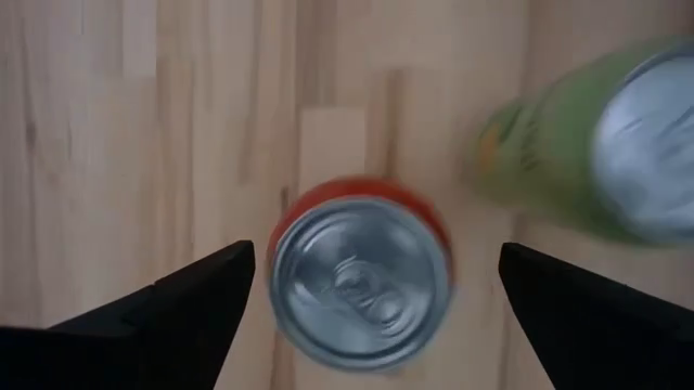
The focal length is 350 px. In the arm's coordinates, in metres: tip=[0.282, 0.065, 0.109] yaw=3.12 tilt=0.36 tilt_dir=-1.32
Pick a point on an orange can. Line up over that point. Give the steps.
Orange can: at (360, 277)
Where the gripper would land: (381, 259)
Error right in the image ≈ -0.007 m
Error up in the image ≈ -0.005 m
Image right, in the arm's axes = (cos(yaw), sin(yaw)) = (cos(3.12), sin(3.12)) = (-1.000, 0.022)
Image up, in the arm's axes = (-sin(yaw), cos(yaw)) = (-0.022, -1.000)
Move = error right × image right + error up × image up = -0.007 × (-1.000, 0.022) + (-0.005) × (-0.022, -1.000) = (0.007, 0.005) m
New position = tip + move = (0.282, 0.065) + (0.007, 0.005) = (0.289, 0.070) m
Length of the move = √(0.007² + 0.005²) = 0.009 m
Lined up to begin with (within 0.02 m)? 0.009 < 0.02, so yes
